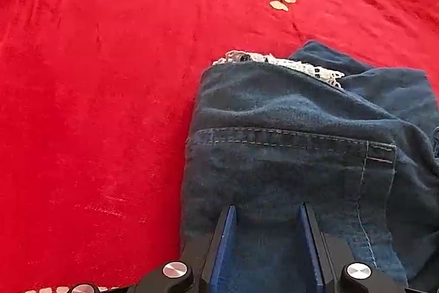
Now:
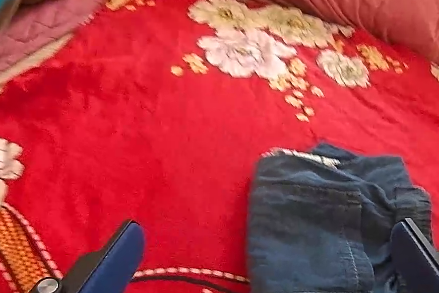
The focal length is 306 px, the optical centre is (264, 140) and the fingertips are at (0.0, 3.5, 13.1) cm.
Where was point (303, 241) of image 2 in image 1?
[287, 235]
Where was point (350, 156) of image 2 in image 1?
[357, 67]
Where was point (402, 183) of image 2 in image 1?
[432, 114]
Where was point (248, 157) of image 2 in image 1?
[192, 65]
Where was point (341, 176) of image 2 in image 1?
[356, 107]
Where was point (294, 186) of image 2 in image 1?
[271, 131]
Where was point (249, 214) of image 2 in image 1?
[186, 182]
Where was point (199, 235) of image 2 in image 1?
[108, 215]
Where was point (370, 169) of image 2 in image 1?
[387, 89]
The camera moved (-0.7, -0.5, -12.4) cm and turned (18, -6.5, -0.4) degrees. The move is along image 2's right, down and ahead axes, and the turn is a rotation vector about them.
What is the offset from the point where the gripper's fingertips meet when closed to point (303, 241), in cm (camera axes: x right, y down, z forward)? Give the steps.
Match in image 1: (287, 235)
Lens distortion: small
Corrected for the turn = (287, 235) rotated by (-18, 6.5, 0.4) degrees = (329, 360)
Parallax in y = 360 - 241 = 119 px
Pixels from centre = 360 - 140 = 220 px
Depth = (focal length * move down - pixels from centre * move ahead) / parallax = (306 * (-0.5) - 220 * (-12.4)) / 119 = (-153 - (-2728)) / 119 = 2575 / 119 = 21.6 cm
Right of the camera: about 2.9 cm
Down from the camera: about 7.5 cm
Offset = (right, down, depth) - fingertips = (2.9, 7.5, 21.6) - (0.0, 3.5, 13.1) = (2.9, 4.0, 8.5) cm
Between the fingers? no
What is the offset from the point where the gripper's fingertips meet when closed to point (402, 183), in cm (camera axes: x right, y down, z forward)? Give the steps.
Match in image 1: (432, 114)
Lens distortion: large, but it mostly cancels out here
Corrected for the turn = (432, 114) rotated by (-18, 6.5, 0.4) degrees = (485, 215)
Parallax in x = 485 - 402 = 83 px
Pixels from centre = 485 - 264 = 221 px
Depth = (focal length * move right - pixels from centre * move ahead) / parallax = (306 * (-0.7) - 221 * (-12.4)) / 83 = (-214.2 - (-2740.4)) / 83 = 2526.2 / 83 = 30.4 cm
Right of the camera: about 14.9 cm
Down from the camera: about 4.6 cm
Offset = (right, down, depth) - fingertips = (14.9, 4.6, 30.4) - (0.0, 3.5, 13.1) = (14.9, 1.1, 17.3) cm
Between the fingers? no
